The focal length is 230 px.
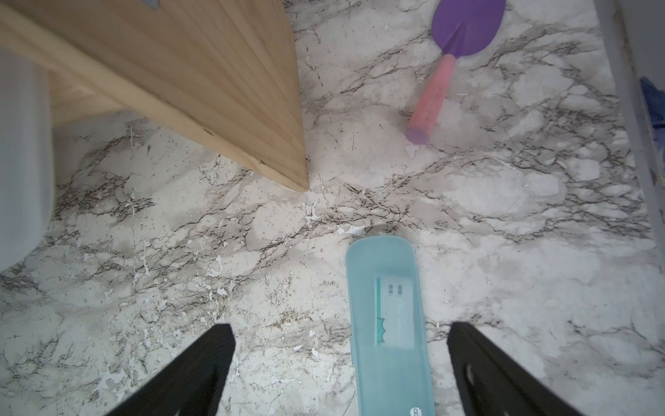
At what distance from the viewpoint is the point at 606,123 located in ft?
0.79

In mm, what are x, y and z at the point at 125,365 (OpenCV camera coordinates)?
(-267, 188, 296)

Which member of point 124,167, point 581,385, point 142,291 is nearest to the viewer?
point 581,385

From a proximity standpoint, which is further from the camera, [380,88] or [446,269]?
[380,88]

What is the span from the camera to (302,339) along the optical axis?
0.879 feet

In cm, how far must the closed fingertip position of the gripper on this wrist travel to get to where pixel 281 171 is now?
13.7

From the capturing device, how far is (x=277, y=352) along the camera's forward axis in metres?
0.27

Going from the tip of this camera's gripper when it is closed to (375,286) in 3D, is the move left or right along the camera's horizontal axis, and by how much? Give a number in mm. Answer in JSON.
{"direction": "right", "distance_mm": 42}

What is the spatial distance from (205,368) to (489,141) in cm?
30.4

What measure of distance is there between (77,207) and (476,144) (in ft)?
1.74

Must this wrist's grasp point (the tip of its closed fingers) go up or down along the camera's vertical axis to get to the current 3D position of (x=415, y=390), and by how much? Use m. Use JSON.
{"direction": "down", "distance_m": 0.121}

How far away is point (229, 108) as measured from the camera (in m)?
0.12

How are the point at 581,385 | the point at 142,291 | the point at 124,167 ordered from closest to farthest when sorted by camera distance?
the point at 581,385
the point at 142,291
the point at 124,167

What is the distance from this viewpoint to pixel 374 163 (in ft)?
0.90

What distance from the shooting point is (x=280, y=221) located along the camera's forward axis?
0.932 feet

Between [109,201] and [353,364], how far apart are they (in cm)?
37.9

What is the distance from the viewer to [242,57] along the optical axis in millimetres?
148

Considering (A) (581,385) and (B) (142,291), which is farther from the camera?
(B) (142,291)

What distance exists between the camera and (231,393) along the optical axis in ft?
0.90

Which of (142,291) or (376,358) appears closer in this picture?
(376,358)

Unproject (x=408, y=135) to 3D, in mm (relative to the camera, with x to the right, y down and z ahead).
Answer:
(78, -70, 245)

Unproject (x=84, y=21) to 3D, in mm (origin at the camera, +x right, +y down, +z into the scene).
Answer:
(-65, -45, 60)

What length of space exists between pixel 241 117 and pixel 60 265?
1.303 feet

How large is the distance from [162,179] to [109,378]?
9.71 inches

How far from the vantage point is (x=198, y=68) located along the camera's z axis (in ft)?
0.34

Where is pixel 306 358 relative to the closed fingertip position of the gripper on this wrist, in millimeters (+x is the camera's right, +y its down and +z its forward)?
(-32, 111, 170)

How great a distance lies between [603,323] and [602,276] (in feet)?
0.14
